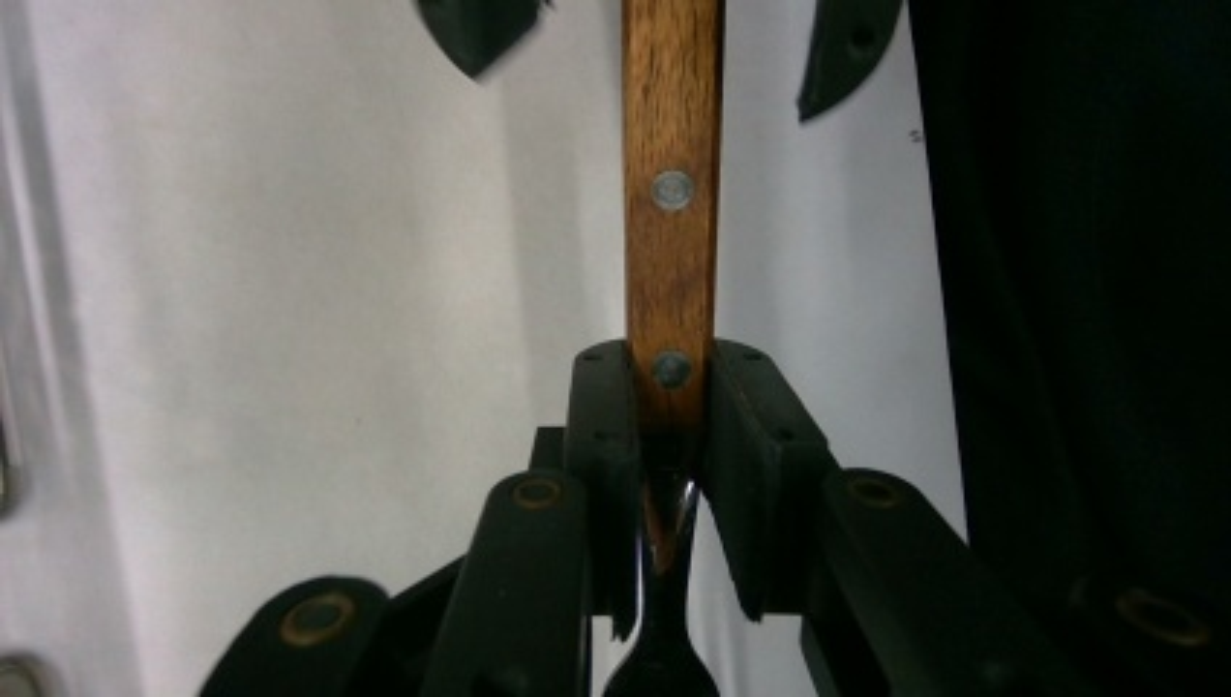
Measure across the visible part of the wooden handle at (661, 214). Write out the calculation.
Physical size ≈ 1.1 cm
Edge pixels: (628, 214), (715, 214)
Size in pixels = 715 − 628 = 87 px
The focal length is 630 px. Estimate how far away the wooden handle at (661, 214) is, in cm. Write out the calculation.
Depth = focal length × physical size / size in pixels = 630 × 1.1 / 87 = 8.0 cm
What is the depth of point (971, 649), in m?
0.047
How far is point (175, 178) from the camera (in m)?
0.160
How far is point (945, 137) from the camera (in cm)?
16.7
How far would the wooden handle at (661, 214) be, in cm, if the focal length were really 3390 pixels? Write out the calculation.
Depth = focal length × physical size / size in pixels = 3390 × 1.1 / 87 = 42.9 cm
